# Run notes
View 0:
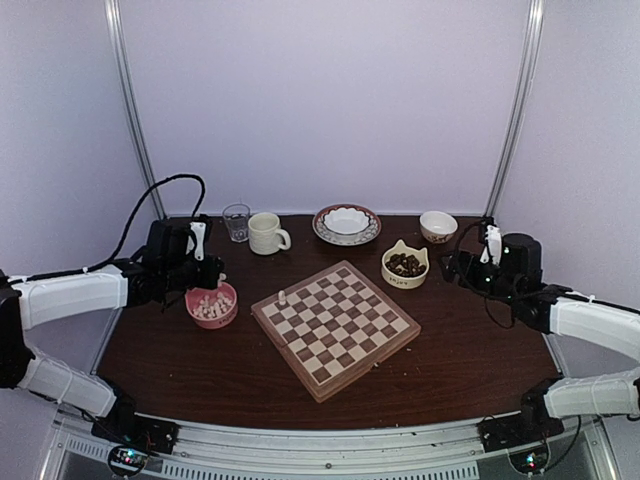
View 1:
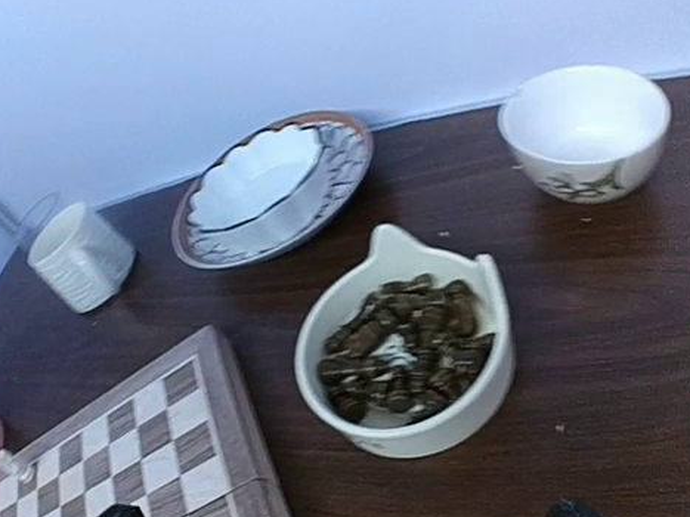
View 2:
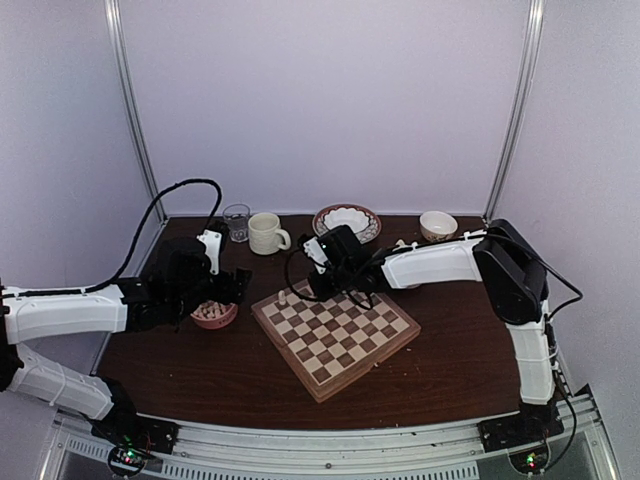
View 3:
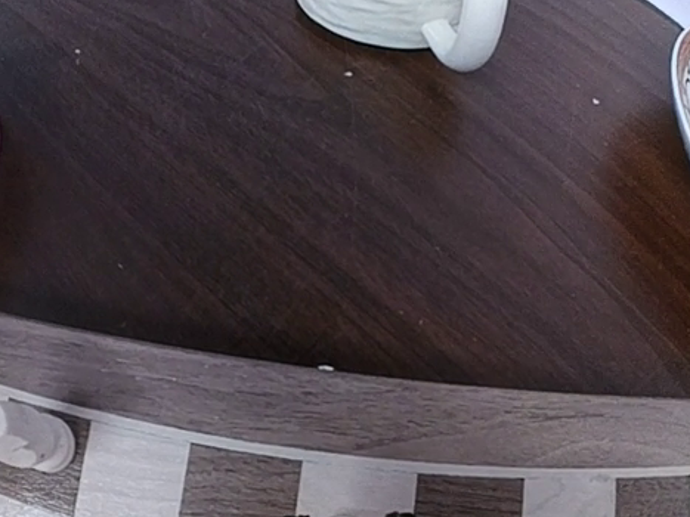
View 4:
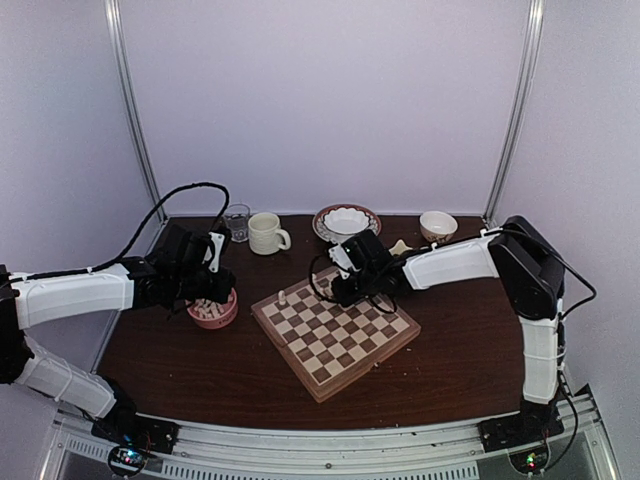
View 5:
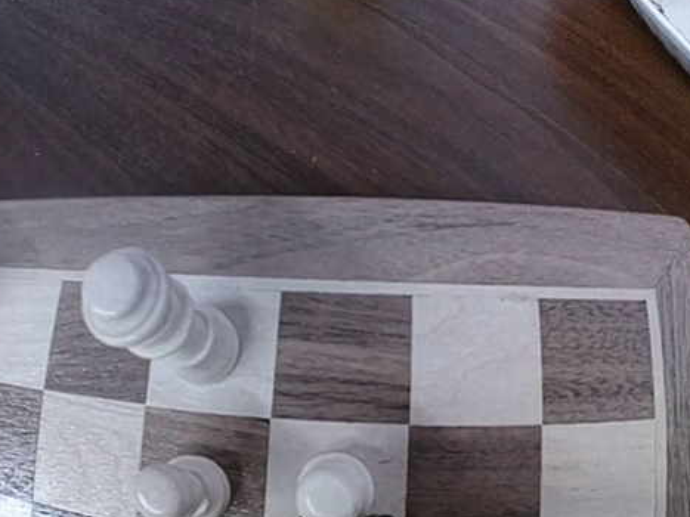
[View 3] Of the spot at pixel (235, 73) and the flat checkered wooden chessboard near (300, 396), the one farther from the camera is the spot at pixel (235, 73).
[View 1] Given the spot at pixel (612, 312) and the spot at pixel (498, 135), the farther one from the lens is the spot at pixel (498, 135).
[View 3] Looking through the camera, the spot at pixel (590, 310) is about 17.3 centimetres away.
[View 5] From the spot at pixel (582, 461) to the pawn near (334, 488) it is 6.1 centimetres.
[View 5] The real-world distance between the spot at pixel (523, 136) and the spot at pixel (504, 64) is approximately 3.3 centimetres.
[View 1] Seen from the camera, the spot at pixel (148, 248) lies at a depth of 54.6 centimetres.
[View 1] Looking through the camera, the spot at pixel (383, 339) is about 31.4 centimetres away.
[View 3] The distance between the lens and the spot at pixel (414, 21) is 20.7 centimetres.
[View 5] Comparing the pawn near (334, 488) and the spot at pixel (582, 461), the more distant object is the spot at pixel (582, 461).
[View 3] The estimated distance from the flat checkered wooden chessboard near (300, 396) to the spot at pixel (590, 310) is 11.4 centimetres.
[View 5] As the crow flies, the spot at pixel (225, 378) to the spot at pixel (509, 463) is 6.7 centimetres.
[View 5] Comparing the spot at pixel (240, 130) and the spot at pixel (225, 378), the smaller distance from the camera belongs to the spot at pixel (225, 378).
